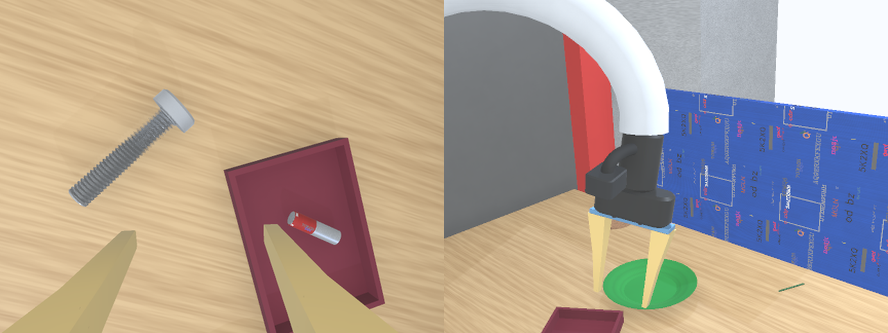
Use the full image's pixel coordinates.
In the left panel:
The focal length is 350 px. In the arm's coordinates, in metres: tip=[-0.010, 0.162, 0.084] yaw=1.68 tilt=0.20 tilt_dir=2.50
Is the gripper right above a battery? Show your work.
Battery: pixel (313, 227)
Where the gripper would land: (183, 192)
Offset right in the picture: about 0.116 m
Offset up in the picture: about -0.038 m
Picture right, in the arm's axes = (cos(yaw), sin(yaw)) = (cos(1.68), sin(1.68)) = (-0.109, 0.994)
Picture up, in the arm's axes = (-sin(yaw), cos(yaw)) = (-0.994, -0.109)
Move = offset right * picture right + offset up * picture up = 0.116 * (-0.109, 0.994) + (-0.038) * (-0.994, -0.109) = (0.025, 0.119) m
New position = tip + move = (-0.010, 0.162) + (0.025, 0.119) = (0.015, 0.281) m
Length of the move = sqrt(0.025^2 + 0.119^2) = 0.122 m
Lined up (within 0.02 m)? 0.122 >= 0.02, so no
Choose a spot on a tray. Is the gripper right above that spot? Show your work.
Tray: pixel (317, 199)
Where the gripper would land: (183, 192)
Offset right in the picture: about 0.126 m
Offset up in the picture: about -0.015 m
Picture right, in the arm's axes = (cos(yaw), sin(yaw)) = (cos(1.68), sin(1.68)) = (-0.109, 0.994)
Picture up, in the arm's axes = (-sin(yaw), cos(yaw)) = (-0.994, -0.109)
Move = offset right * picture right + offset up * picture up = 0.126 * (-0.109, 0.994) + (-0.015) * (-0.994, -0.109) = (0.001, 0.127) m
New position = tip + move = (-0.010, 0.162) + (0.001, 0.127) = (-0.009, 0.289) m
Length of the move = sqrt(0.001^2 + 0.127^2) = 0.127 m
Lined up (within 0.02 m)? 0.127 >= 0.02, so no
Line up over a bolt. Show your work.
Bolt: pixel (132, 147)
Where the gripper would land: (183, 192)
Offset right in the picture: about -0.040 m
Offset up in the picture: about 0.042 m
Picture right, in the arm's axes = (cos(yaw), sin(yaw)) = (cos(1.68), sin(1.68)) = (-0.109, 0.994)
Picture up, in the arm's axes = (-sin(yaw), cos(yaw)) = (-0.994, -0.109)
Move = offset right * picture right + offset up * picture up = -0.040 * (-0.109, 0.994) + 0.042 * (-0.994, -0.109) = (-0.037, -0.044) m
New position = tip + move = (-0.010, 0.162) + (-0.037, -0.044) = (-0.047, 0.118) m
Length of the move = sqrt((-0.037)^2 + (-0.044)^2) = 0.057 m
Already lined up (within 0.02 m)? 0.057 >= 0.02, so no
